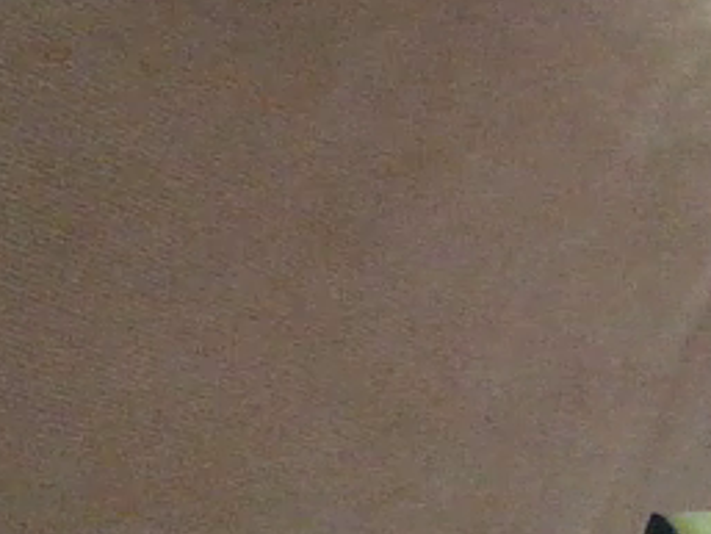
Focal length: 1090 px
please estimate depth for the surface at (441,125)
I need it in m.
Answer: 0.165 m
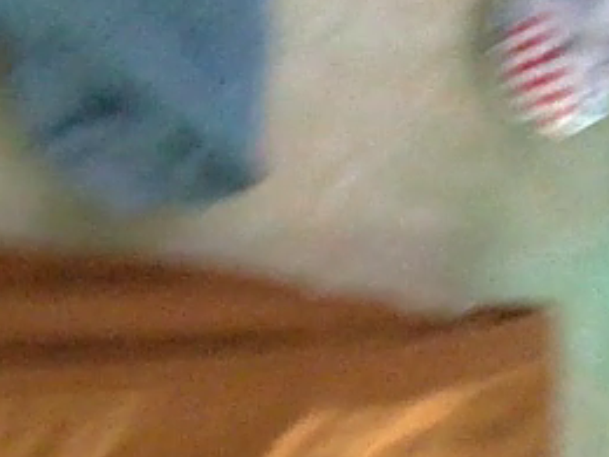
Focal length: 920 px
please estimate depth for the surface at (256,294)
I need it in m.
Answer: 0.276 m
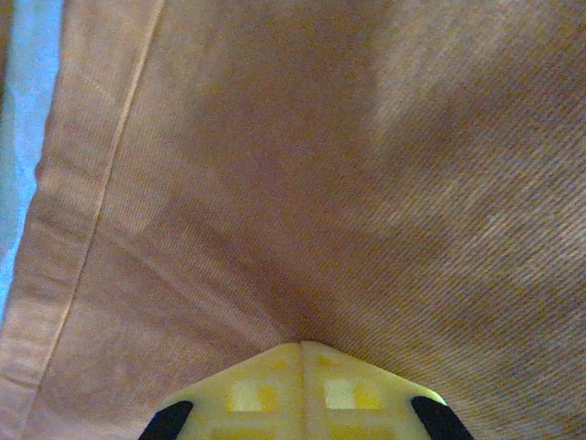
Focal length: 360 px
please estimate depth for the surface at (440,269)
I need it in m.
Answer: 0.073 m
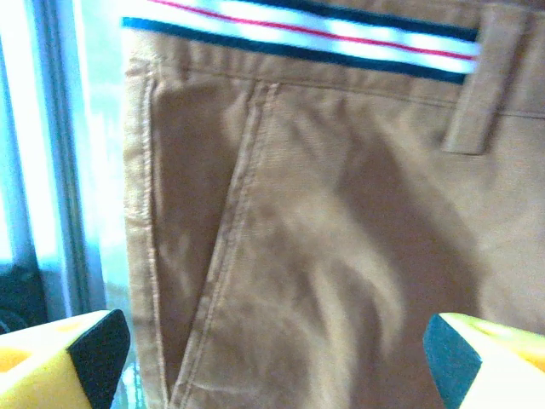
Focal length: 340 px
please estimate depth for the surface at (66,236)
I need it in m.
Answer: 0.147 m
